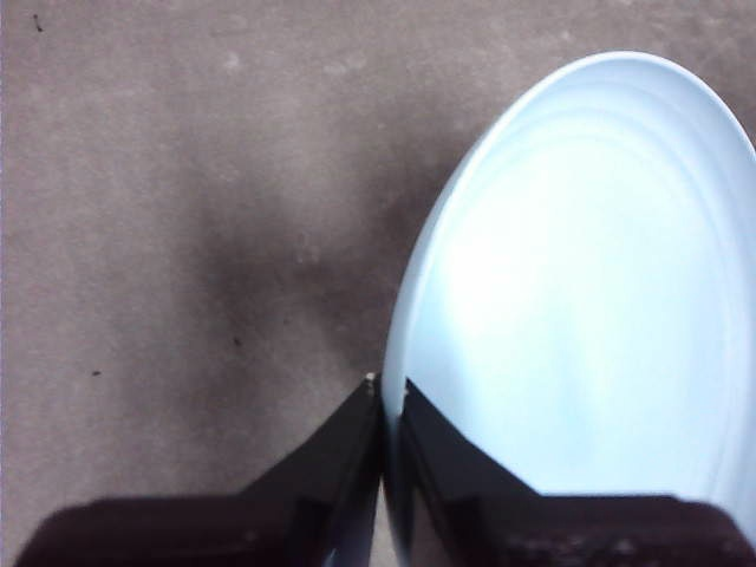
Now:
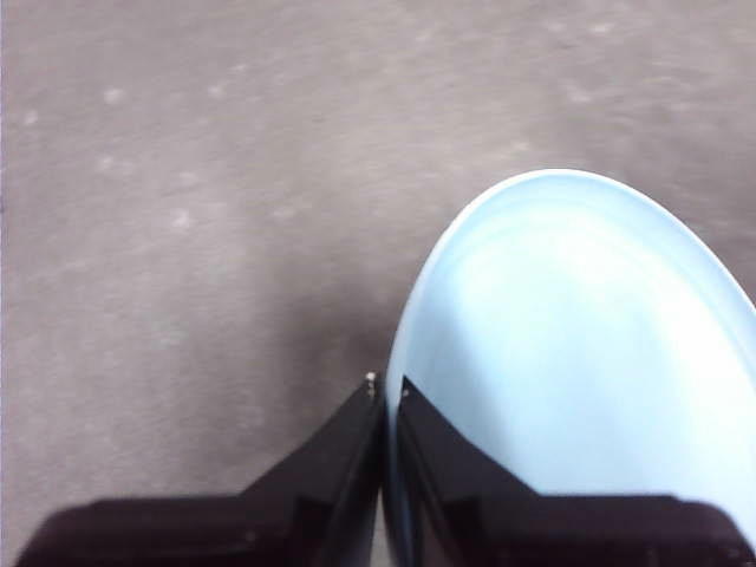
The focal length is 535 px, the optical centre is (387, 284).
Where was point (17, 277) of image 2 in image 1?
[64, 96]
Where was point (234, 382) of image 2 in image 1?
[291, 221]
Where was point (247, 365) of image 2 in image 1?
[303, 207]
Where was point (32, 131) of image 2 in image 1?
out of view
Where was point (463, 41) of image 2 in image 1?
out of view
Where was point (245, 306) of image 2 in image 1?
[299, 153]
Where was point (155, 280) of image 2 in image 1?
[209, 118]
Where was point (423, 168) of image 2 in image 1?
[472, 44]
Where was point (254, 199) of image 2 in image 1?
[306, 51]
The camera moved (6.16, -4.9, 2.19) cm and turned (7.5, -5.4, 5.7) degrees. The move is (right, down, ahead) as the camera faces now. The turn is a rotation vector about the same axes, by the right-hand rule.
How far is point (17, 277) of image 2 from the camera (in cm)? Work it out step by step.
In image 1: (64, 96)
Lens distortion: small
With the camera's turn undone = (64, 96) rotated by (-7.5, 5.4, -5.7) degrees = (126, 206)
Shift in x = 126 - 17 = 109 px
Pixels from centre = 126 - 387 = -261 px
Depth = (focal length * move right - pixels from centre * move ahead) / shift = (535 * 6.16 - (-261) * 2.19) / 109 = (3295.6 - (-571.59)) / 109 = 3867.19 / 109 = 35.5 cm
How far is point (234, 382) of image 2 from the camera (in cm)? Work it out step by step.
In image 1: (291, 221)
Lens distortion: small
With the camera's turn undone = (291, 221) rotated by (-7.5, 5.4, -5.7) degrees = (341, 299)
Shift in x = 341 - 234 = 107 px
Pixels from centre = 341 - 387 = -46 px
Depth = (focal length * move right - pixels from centre * move ahead) / shift = (535 * 6.16 - (-46) * 2.19) / 107 = (3295.6 - (-100.74)) / 107 = 3396.34 / 107 = 31.7 cm
